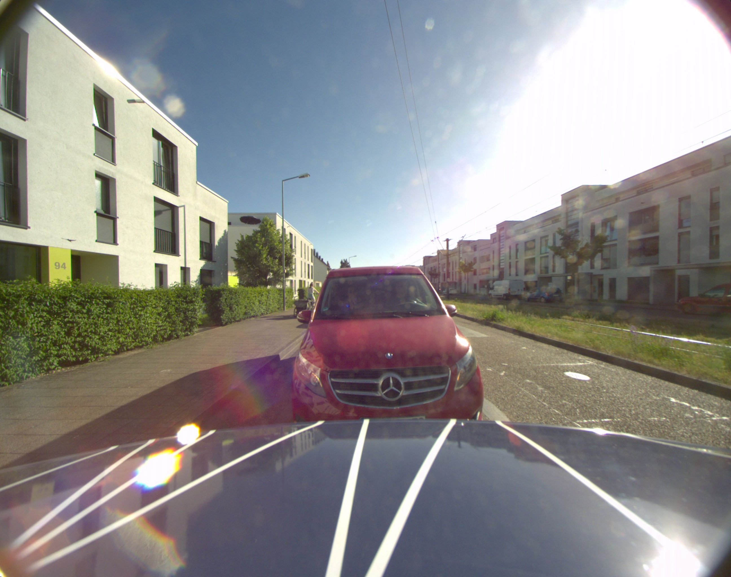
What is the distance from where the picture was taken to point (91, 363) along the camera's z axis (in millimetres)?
4988

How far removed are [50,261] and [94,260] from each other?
209cm

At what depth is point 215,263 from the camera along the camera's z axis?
15.2 m

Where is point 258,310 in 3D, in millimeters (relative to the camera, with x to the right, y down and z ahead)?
(-5420, 935, 12809)

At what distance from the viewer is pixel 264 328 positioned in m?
10.2

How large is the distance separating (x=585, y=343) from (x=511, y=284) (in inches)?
1092

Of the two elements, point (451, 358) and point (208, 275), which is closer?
point (451, 358)

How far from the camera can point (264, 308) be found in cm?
1363

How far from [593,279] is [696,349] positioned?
2523 cm

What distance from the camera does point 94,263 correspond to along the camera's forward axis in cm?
917

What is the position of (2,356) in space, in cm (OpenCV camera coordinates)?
(-524, 94, 370)

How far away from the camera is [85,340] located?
4773mm

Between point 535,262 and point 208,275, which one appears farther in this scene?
point 535,262

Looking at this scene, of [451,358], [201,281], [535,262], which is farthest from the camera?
[535,262]

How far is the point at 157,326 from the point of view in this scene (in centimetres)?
647

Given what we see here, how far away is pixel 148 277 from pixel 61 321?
24.0 ft

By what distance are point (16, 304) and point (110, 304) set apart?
4.51 feet

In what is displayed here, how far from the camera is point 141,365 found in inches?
206

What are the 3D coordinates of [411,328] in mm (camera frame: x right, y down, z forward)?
(495, 410, 2830)

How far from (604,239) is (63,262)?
107 ft

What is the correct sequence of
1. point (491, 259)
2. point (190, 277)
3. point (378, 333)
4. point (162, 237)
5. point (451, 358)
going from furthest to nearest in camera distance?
point (491, 259), point (190, 277), point (162, 237), point (378, 333), point (451, 358)

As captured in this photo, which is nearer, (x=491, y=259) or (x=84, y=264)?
(x=84, y=264)

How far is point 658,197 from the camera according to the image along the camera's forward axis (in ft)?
72.6
